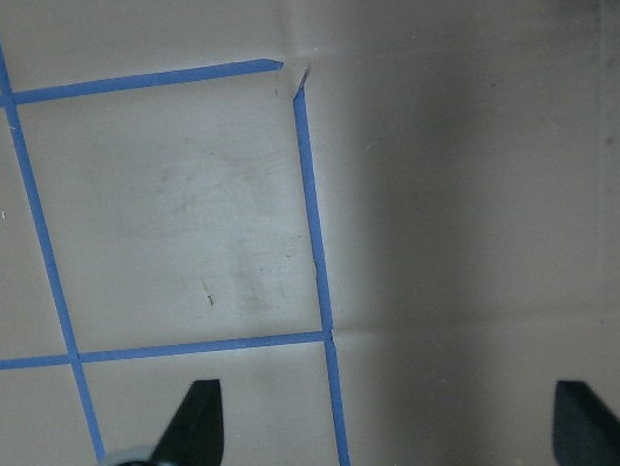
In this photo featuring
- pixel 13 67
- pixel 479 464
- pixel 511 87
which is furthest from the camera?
pixel 479 464

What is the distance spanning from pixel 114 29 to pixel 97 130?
0.270ft

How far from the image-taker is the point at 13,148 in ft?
1.525

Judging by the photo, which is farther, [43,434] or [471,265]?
[43,434]

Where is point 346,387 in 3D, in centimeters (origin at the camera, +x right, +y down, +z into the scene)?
(3.4, 14.2, 50.3)

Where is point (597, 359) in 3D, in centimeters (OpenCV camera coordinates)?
(25.5, 11.3, 47.5)

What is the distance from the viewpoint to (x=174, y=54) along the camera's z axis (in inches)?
17.04

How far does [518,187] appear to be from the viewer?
1.439ft

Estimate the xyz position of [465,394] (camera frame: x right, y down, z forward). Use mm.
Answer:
(143, 148, 495)

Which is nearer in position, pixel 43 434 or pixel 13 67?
pixel 13 67

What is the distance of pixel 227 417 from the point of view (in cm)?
52.1

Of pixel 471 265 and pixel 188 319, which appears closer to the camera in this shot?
pixel 471 265

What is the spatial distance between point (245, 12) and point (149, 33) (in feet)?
0.258

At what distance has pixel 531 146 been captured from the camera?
429 millimetres

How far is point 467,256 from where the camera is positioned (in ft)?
1.506

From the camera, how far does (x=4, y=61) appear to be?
0.445 m

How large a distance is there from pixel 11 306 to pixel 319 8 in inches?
14.93

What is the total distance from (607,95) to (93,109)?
0.413m

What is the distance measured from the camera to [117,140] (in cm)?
45.6

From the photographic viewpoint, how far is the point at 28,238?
0.487m

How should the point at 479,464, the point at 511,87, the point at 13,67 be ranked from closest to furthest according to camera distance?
the point at 511,87 < the point at 13,67 < the point at 479,464

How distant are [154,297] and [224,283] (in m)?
0.066

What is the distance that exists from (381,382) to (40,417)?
12.94 inches
